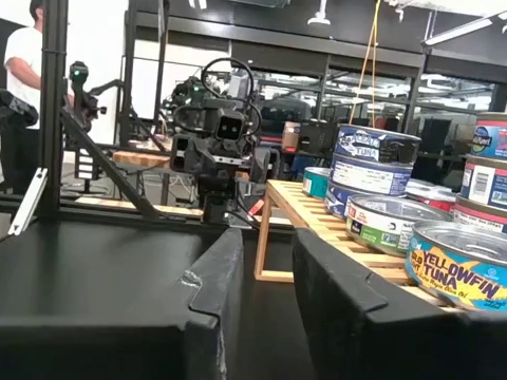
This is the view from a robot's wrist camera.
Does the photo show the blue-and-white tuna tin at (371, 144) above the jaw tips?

Yes.

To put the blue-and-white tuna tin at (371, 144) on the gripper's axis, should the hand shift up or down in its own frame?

You'd move down.

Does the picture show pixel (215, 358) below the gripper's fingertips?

Yes.

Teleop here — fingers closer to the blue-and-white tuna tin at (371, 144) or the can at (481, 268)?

The can is closer.

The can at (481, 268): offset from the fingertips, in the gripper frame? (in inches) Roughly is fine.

It's 5 in to the right, 2 in down and 3 in forward.

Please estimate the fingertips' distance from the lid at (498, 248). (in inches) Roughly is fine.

About 7 in from the lid at (498, 248).

